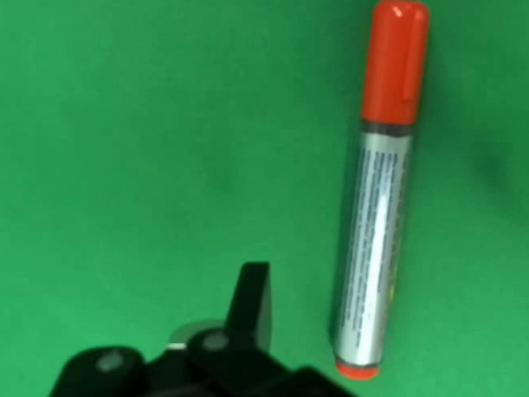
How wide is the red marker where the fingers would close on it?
1.7 cm
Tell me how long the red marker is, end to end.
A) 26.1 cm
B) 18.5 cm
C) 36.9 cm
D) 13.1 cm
D
